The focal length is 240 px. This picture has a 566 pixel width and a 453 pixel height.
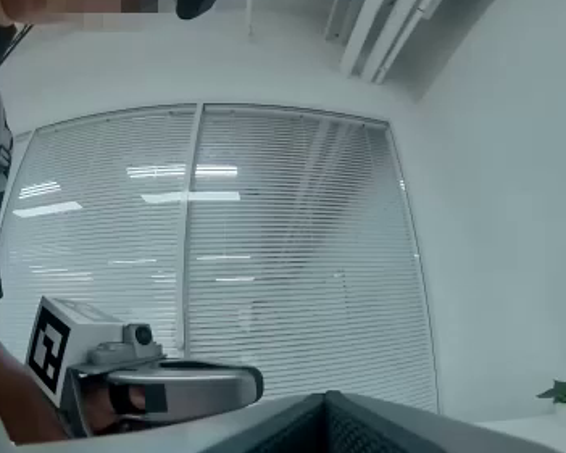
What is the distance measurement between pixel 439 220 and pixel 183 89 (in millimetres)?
1623

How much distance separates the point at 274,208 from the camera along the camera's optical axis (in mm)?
1116

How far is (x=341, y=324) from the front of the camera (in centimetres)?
94.6

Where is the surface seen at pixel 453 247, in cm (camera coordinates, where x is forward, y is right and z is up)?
(110.9, 91.7, -8.9)

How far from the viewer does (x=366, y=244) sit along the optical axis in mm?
1100

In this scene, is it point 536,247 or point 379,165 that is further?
point 379,165

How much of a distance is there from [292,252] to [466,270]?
3.022 ft

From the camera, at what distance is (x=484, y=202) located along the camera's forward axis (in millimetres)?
966

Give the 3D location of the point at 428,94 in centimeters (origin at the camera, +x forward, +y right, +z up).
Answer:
(140.5, 93.6, 94.1)

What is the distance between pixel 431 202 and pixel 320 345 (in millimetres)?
983

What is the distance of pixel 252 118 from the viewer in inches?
51.31

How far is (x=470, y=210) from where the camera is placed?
3.481ft

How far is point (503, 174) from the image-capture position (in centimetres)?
86.4

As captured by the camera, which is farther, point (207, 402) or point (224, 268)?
point (224, 268)

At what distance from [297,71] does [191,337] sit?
1.59 m

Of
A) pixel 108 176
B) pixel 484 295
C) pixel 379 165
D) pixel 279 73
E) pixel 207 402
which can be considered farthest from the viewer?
pixel 279 73

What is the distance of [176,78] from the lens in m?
1.37

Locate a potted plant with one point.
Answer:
(563,389)
